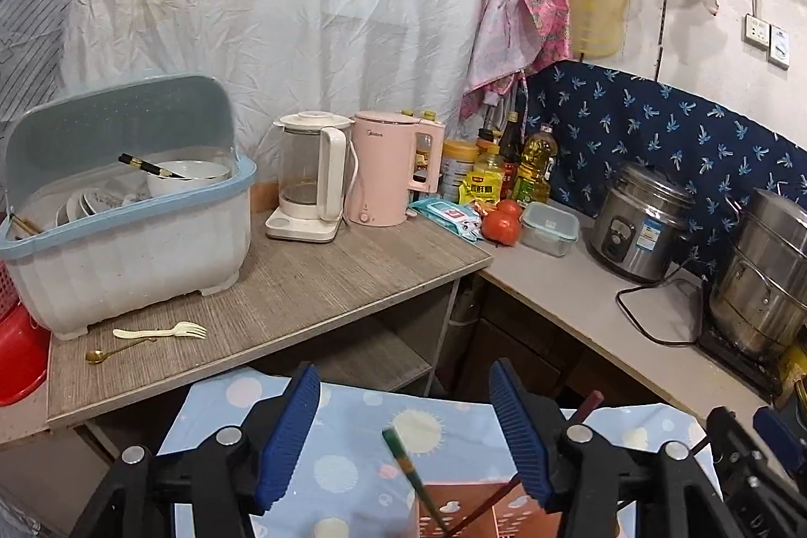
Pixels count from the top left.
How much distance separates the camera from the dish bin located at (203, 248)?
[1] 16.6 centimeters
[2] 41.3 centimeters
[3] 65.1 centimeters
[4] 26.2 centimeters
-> [2]
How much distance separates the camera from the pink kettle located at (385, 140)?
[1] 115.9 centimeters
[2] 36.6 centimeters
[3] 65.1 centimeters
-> [3]
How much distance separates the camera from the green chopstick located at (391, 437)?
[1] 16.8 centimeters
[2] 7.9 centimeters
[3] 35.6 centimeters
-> [1]
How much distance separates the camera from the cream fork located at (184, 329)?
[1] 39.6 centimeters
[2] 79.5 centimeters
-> [1]
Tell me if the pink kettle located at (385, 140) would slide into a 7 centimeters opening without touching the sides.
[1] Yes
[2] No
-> [2]
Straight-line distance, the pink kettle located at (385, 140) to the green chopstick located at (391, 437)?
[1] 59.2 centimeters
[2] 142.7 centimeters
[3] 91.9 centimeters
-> [1]
